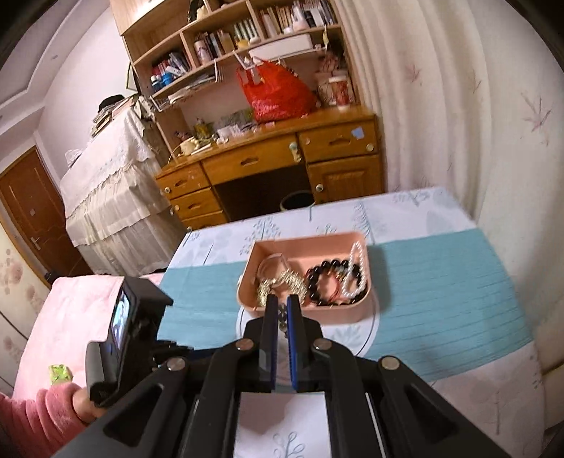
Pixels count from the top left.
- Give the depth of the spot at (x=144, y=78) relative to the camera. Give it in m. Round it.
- About 0.94 metres
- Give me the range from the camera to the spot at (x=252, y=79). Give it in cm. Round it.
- About 96 centimetres
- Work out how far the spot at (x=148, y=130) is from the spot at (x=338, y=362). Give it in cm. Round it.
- About 151 centimetres
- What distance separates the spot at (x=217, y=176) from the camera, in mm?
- About 1056 millimetres
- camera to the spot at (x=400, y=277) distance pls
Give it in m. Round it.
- About 0.28 metres
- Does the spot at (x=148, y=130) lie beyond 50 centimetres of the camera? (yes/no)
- Yes
